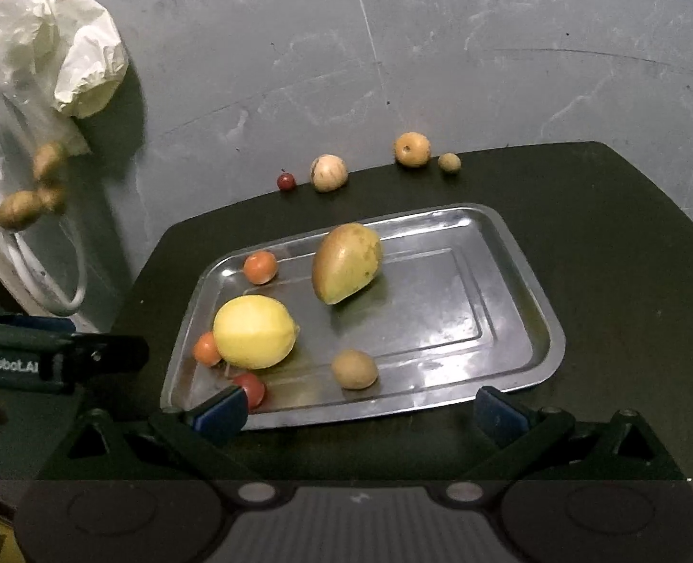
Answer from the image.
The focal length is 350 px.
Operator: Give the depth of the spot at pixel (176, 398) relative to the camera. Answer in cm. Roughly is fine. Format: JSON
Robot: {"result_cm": 25}
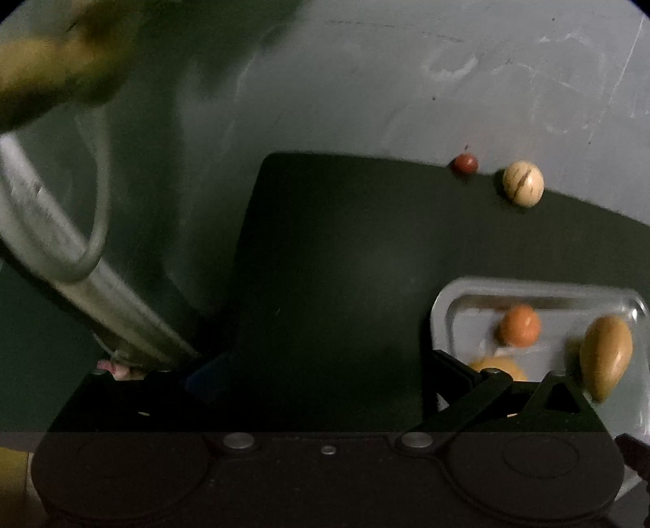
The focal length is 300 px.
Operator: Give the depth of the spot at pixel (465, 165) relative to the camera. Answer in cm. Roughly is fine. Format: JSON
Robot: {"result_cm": 30}
